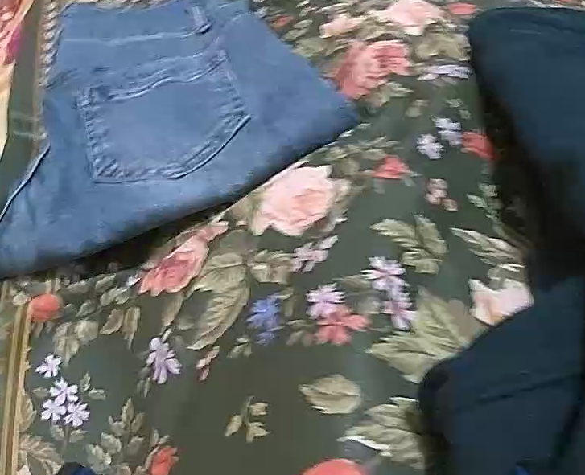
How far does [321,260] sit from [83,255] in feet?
0.502

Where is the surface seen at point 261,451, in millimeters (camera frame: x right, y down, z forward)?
(-9, 63, 136)

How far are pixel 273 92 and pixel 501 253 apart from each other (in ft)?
0.589

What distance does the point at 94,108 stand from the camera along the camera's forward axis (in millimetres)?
338

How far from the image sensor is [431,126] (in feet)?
0.727

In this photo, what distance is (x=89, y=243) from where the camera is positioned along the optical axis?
26.2cm

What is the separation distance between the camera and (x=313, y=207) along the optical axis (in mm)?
213

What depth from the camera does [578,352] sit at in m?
0.123

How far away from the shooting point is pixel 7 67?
1.417 ft

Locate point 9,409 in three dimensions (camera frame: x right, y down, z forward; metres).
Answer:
(-0.136, 0.076, 0.197)

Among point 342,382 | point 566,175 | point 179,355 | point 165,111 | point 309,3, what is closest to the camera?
point 342,382

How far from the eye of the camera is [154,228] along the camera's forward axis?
0.281m

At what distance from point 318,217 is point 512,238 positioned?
0.264 ft

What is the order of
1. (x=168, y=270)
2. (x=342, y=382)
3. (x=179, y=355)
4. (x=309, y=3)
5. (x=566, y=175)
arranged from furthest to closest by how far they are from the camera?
1. (x=309, y=3)
2. (x=168, y=270)
3. (x=179, y=355)
4. (x=566, y=175)
5. (x=342, y=382)

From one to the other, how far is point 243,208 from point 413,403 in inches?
5.26

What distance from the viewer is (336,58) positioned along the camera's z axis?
32.4cm

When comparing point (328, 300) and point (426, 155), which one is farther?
point (426, 155)

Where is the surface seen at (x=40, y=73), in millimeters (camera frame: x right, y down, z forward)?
(-223, -157, 390)

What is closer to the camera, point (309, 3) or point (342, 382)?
point (342, 382)

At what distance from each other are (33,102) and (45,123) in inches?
2.45

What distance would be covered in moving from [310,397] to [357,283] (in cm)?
4.2

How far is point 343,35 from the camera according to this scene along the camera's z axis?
0.336 m

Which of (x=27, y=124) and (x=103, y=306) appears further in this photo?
(x=27, y=124)
